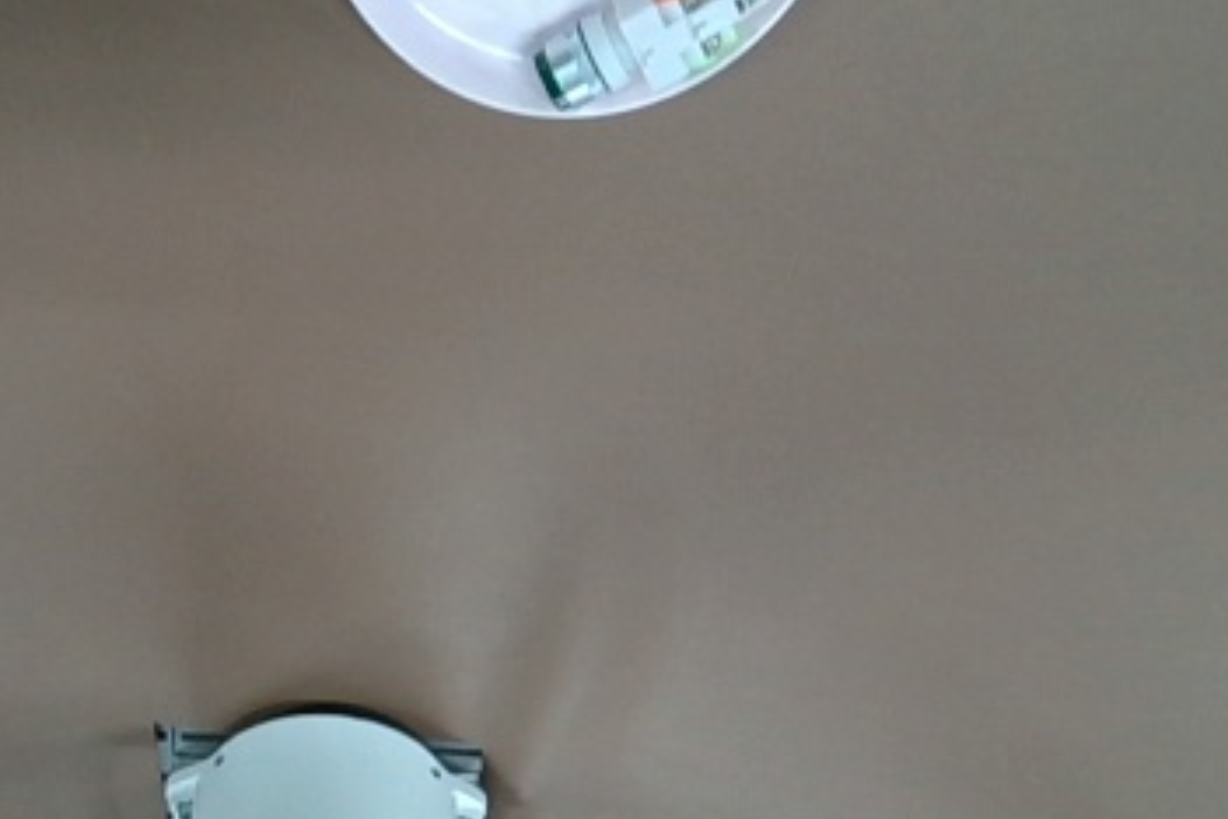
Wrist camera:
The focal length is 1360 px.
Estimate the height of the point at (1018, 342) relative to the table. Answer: Its height is 0.0 cm.
